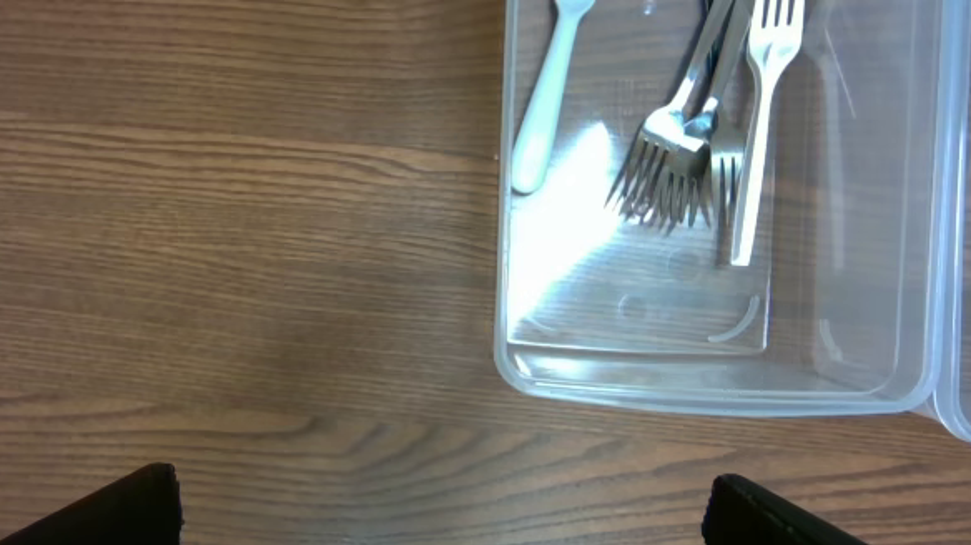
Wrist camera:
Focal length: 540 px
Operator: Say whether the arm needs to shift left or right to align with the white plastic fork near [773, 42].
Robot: Right for the white plastic fork near [773, 42].
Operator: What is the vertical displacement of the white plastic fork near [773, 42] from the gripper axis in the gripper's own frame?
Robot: It's 2.8 in up.
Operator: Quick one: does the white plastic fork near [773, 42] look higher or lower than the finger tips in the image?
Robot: In the image, the white plastic fork near [773, 42] appears higher than the finger tips.
